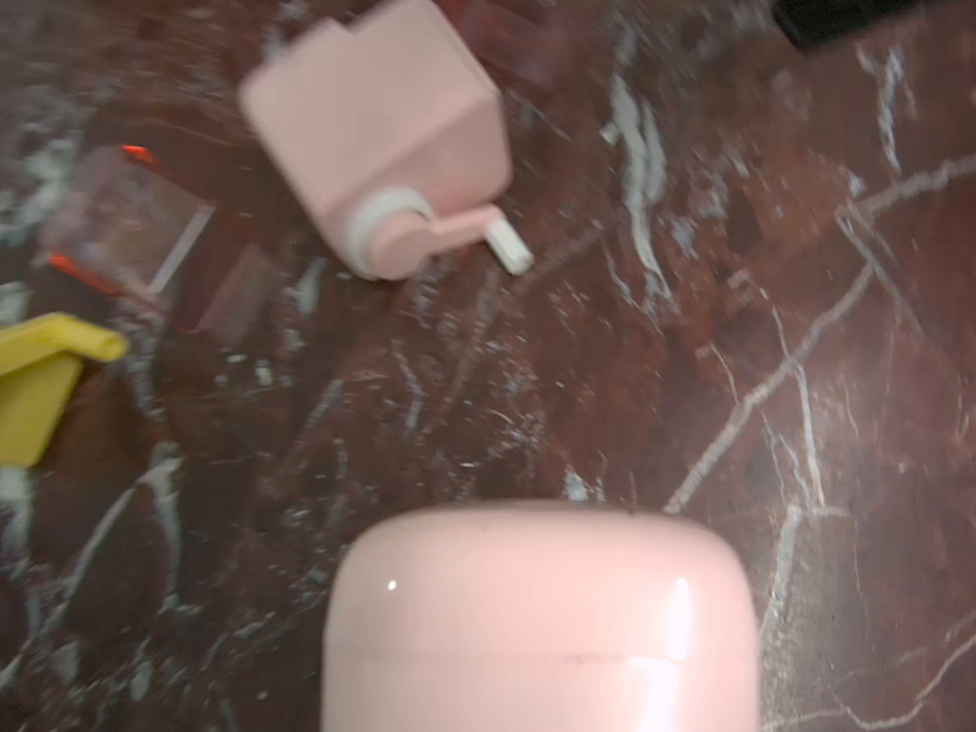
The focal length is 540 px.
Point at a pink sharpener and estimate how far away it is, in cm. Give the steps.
Pixel: (373, 114)
Endpoints: (311, 218), (499, 95)
Size in the image = sqrt((499 - 311)**2 + (218 - 95)**2) = 225 px
Actual size ~ 7.7 cm
Depth = focal length * actual size / size in the image = 540 * 7.7 / 225 = 18.5 cm
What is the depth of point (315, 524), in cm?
21.4
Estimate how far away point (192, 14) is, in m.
0.269
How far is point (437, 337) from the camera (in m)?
0.228
